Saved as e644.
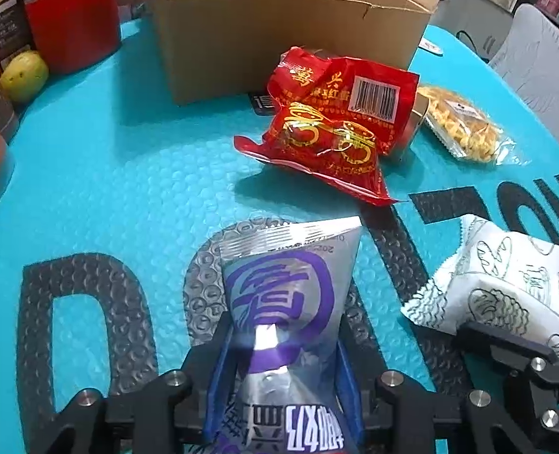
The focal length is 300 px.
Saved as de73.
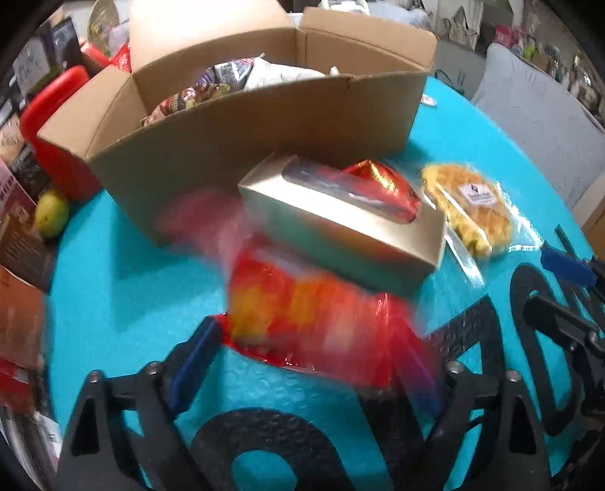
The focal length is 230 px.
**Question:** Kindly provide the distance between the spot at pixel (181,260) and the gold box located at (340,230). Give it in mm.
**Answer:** approx. 106 mm

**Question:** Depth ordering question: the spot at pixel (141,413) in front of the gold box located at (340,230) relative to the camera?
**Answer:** yes

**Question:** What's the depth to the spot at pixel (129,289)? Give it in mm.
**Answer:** approx. 129 mm

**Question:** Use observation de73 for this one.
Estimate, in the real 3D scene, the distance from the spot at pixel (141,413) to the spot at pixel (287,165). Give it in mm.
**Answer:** approx. 124 mm

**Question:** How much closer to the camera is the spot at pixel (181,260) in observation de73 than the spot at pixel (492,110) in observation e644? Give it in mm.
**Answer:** 146 mm

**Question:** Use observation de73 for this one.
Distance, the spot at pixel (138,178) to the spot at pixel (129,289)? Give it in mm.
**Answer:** approx. 82 mm

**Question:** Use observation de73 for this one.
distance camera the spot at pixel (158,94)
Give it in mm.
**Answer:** approx. 208 mm

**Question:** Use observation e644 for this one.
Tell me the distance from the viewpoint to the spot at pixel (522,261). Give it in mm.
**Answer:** approx. 114 mm

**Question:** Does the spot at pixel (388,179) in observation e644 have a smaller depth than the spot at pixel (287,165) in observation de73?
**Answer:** no

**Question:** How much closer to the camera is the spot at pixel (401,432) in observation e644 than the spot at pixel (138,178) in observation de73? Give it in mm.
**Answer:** 39 mm

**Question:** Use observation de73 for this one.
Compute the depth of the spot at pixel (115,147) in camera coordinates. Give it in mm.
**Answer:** approx. 72 mm

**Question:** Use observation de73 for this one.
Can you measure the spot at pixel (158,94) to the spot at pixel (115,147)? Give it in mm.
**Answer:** approx. 237 mm

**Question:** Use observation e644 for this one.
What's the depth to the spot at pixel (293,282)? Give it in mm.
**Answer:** approx. 95 mm

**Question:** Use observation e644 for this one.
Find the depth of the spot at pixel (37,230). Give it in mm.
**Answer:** approx. 138 mm

